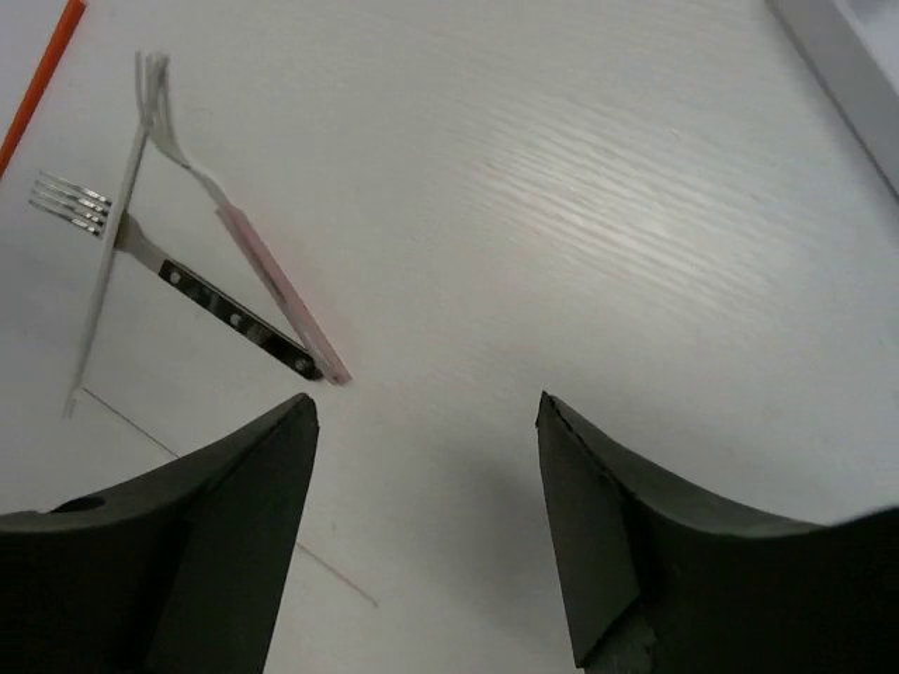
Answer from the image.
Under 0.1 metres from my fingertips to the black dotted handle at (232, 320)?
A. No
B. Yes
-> A
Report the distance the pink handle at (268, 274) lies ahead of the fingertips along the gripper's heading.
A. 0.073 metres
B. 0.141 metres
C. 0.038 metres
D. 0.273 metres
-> B
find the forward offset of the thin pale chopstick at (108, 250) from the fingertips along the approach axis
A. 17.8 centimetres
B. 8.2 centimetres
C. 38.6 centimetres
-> A
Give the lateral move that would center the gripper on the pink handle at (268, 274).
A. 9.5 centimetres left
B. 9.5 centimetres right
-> A
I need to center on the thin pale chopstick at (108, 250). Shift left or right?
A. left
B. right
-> A
